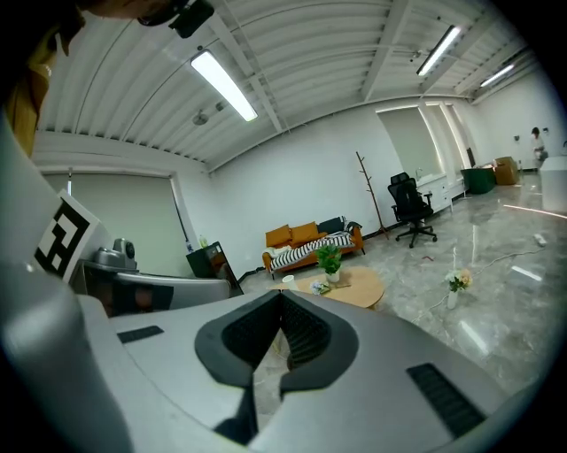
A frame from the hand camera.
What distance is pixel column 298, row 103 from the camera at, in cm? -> 197.6cm
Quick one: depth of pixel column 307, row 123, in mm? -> 2414mm
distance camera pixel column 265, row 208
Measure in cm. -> 290.0cm
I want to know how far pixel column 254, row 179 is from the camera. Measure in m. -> 2.850m
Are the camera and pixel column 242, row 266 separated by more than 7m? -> No
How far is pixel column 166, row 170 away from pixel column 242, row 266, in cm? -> 260.2cm
